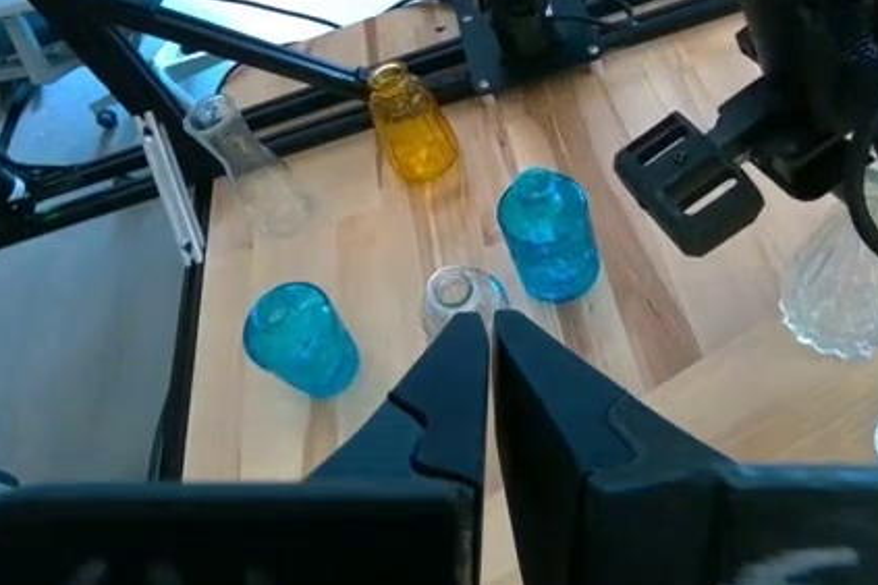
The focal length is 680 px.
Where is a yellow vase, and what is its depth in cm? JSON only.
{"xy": [416, 133], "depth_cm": 59.3}
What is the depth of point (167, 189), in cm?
65.6
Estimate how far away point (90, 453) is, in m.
1.614
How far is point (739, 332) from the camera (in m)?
0.460
